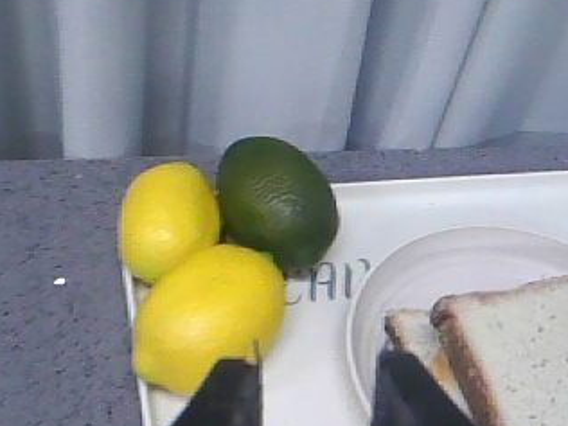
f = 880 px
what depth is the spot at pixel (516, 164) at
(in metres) 0.616 m
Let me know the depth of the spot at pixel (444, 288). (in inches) 20.5 in
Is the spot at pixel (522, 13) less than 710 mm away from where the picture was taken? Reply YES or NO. YES
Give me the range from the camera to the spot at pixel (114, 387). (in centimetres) 44.9 cm
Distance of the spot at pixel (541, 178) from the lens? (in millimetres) 587 mm
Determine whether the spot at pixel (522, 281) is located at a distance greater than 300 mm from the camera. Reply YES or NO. YES
